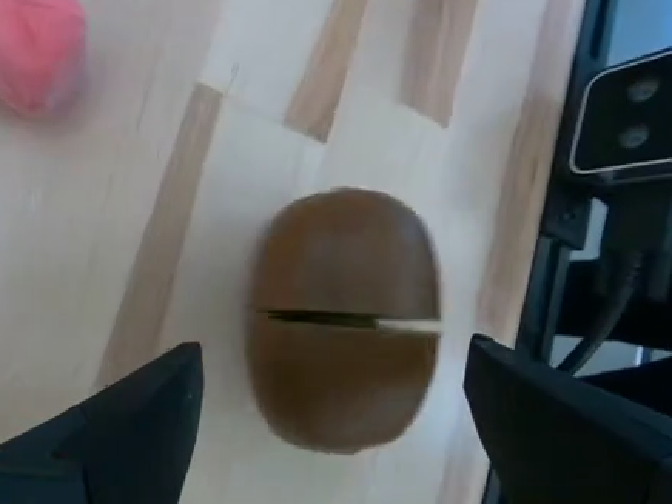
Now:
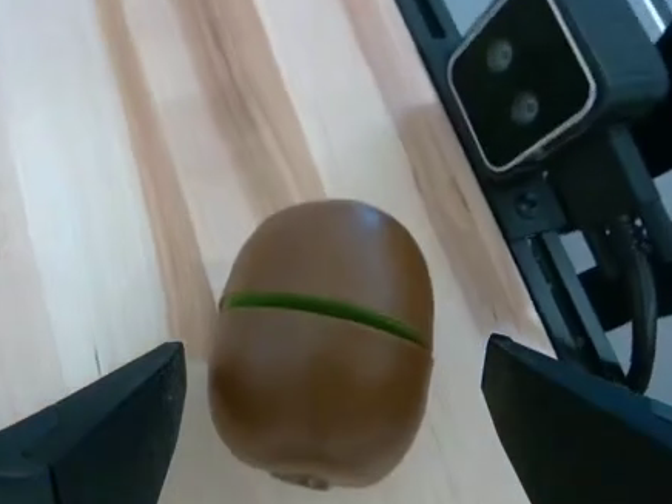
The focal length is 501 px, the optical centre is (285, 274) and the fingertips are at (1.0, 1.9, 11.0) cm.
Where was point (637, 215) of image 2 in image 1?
[650, 257]
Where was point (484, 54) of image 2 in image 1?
[631, 82]
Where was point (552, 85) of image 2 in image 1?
[667, 129]
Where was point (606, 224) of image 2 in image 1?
[621, 253]
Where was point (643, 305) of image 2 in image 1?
[602, 326]
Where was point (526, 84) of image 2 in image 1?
[647, 119]
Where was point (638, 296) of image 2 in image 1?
[603, 318]
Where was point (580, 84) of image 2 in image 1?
out of view
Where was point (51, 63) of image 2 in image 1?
out of view
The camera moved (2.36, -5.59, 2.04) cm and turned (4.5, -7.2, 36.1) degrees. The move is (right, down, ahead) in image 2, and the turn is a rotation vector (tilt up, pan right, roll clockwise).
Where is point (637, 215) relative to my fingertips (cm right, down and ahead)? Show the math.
Same point in image 1: (650, 257)
Lens distortion: small
With the camera's turn undone = (650, 257) rotated by (-4.5, 7.2, -36.1) degrees = (666, 45)
Disparity in y = 45 − 215 = -170 px
Pixels from centre = 45 − 274 = -229 px
Depth = (focal length × move down − pixels from centre × move ahead) / disparity = (501 × (-5.59) − (-229) × 2.04) / (-170) = (-2800.59 − (-467.16)) / (-170) = -2333.43 / (-170) = 13.7 cm
Right of the camera = (x − centre x) × depth / focal length = (637 − 285) × 13.7 / 501 = 9.6 cm
Down from the camera = (y − centre y) × depth / focal length = (215 − 274) × 13.7 / 501 = -1.6 cm
Offset = (right, down, depth) − fingertips = (9.6, -1.6, 13.7) − (1.0, 1.9, 11.0) = (8.6, -3.5, 2.7) cm
If I closed now, would that point be between the fingertips? no
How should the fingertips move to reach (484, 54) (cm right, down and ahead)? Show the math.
Same point in image 1: (631, 82)
Lens distortion: small
With the camera's turn undone = (631, 82) rotated by (-4.5, 7.2, -36.1) degrees = (529, -79)
Disparity in y = -79 − 54 = -133 px
Pixels from centre = -79 − 274 = -353 px
Depth = (focal length × move down − pixels from centre × move ahead) / disparity = (501 × (-5.59) − (-353) × 2.04) / (-133) = (-2800.59 − (-720.12)) / (-133) = -2080.47 / (-133) = 15.6 cm
Right of the camera = (x − centre x) × depth / focal length = (484 − 285) × 15.6 / 501 = 6.2 cm
Down from the camera = (y − centre y) × depth / focal length = (54 − 274) × 15.6 / 501 = -6.9 cm
Offset = (right, down, depth) − fingertips = (6.2, -6.9, 15.6) − (1.0, 1.9, 11.0) = (5.2, -8.8, 4.6) cm
If I closed now, would that point be between the fingertips? no
